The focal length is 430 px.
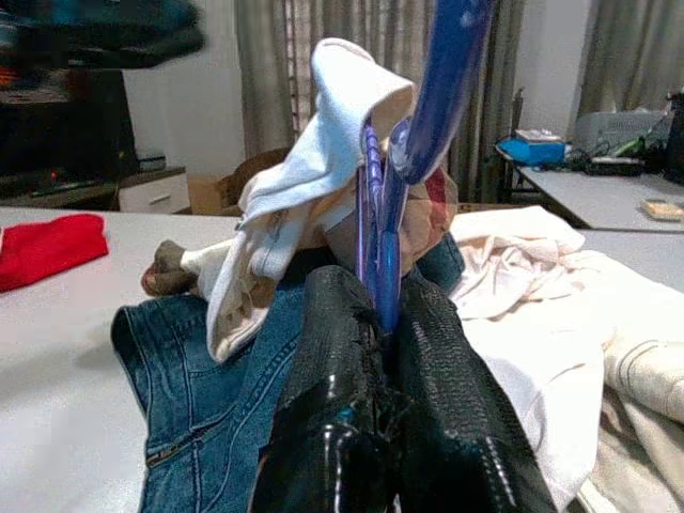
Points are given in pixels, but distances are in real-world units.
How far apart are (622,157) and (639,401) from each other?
1.270 meters

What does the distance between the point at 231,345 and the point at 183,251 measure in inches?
6.60

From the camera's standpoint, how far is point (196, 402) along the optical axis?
294 mm

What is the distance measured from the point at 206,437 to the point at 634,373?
0.858 feet

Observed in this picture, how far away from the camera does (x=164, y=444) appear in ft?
0.874

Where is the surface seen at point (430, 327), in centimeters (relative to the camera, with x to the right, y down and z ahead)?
(1.4, 1.2, 7.2)

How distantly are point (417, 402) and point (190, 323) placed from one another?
0.352 meters

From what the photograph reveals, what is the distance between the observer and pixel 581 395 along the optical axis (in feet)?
0.791

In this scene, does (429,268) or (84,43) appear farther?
(429,268)

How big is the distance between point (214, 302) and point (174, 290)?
0.159 m

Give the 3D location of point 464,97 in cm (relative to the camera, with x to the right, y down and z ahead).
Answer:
(1.5, -1.9, 5.3)

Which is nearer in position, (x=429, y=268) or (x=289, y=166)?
(x=289, y=166)

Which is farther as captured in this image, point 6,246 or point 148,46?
point 6,246

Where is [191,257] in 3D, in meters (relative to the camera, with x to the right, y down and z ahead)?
(-0.140, 0.003, 0.397)

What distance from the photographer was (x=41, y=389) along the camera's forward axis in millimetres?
333

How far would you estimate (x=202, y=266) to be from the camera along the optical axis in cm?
38.3

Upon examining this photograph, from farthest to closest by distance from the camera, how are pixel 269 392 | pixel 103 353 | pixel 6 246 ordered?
pixel 6 246 > pixel 103 353 > pixel 269 392

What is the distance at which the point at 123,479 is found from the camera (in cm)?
25.6

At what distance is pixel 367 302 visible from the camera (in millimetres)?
79

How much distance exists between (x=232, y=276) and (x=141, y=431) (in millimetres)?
126

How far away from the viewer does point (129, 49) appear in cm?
25.8

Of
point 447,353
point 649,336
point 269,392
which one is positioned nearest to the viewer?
point 447,353

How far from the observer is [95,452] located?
275 millimetres
